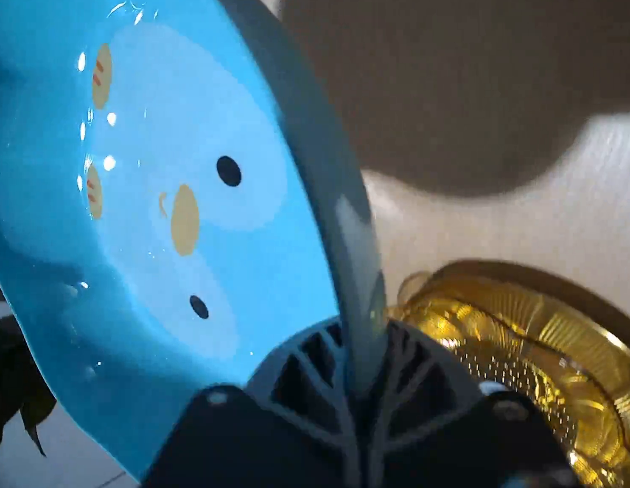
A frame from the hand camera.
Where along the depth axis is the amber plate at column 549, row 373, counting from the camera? approximately 23.2 cm
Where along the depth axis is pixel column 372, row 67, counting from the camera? approximately 25.5 cm
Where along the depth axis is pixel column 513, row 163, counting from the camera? approximately 20.7 cm
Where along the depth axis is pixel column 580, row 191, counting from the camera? approximately 18.4 cm
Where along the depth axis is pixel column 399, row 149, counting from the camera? approximately 27.0 cm
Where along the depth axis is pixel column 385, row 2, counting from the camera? approximately 22.4 cm
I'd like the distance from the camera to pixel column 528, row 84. approximately 18.1 cm
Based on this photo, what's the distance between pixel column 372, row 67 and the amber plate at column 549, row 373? approximately 22.1 cm
